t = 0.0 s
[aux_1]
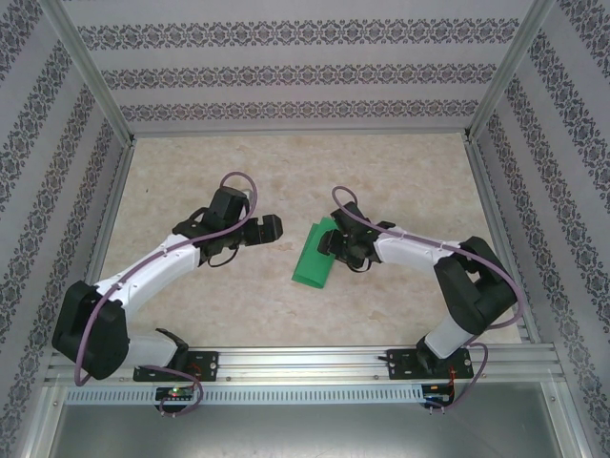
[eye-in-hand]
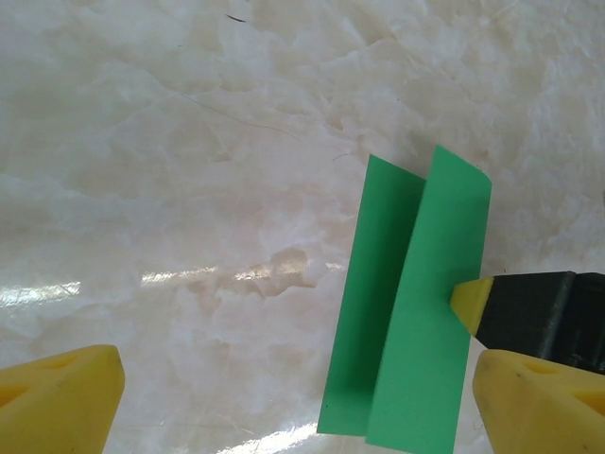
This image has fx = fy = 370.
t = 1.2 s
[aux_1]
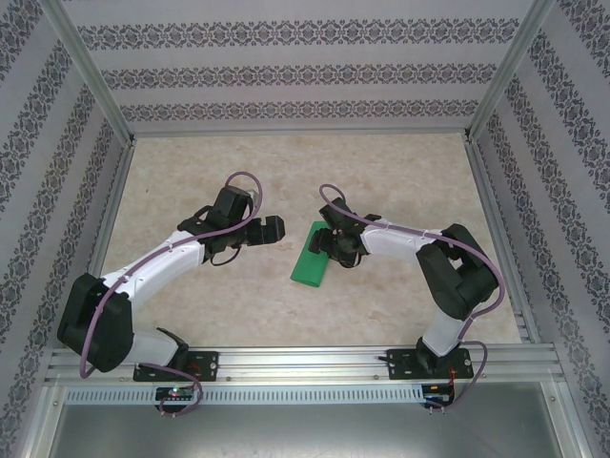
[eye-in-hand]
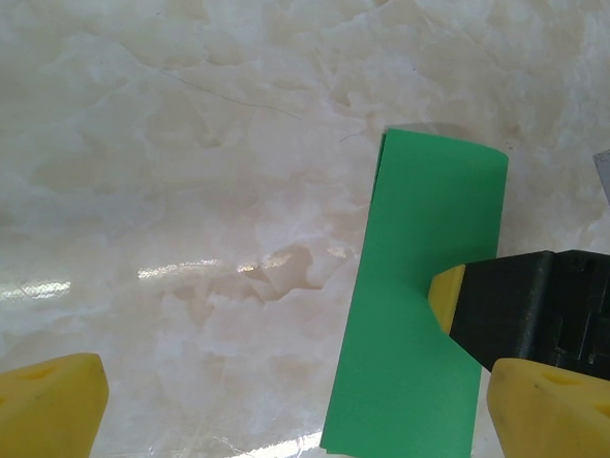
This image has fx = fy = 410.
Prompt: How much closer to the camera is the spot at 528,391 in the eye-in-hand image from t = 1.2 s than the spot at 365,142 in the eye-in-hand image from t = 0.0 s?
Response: 18.4 centimeters

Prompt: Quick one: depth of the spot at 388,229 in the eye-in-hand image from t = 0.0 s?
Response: approximately 26.8 centimeters

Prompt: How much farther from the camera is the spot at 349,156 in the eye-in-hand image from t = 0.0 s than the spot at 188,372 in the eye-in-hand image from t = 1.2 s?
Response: 6.6 centimeters

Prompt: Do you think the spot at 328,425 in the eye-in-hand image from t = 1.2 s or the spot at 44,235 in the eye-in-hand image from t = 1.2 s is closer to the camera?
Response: the spot at 44,235 in the eye-in-hand image from t = 1.2 s

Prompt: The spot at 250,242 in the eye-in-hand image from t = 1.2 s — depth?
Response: approximately 21.0 centimeters

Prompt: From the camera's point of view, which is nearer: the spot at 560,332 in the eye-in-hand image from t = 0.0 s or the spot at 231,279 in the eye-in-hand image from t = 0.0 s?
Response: the spot at 560,332 in the eye-in-hand image from t = 0.0 s

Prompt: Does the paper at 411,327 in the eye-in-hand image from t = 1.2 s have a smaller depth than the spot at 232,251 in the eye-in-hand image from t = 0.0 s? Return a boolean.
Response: false

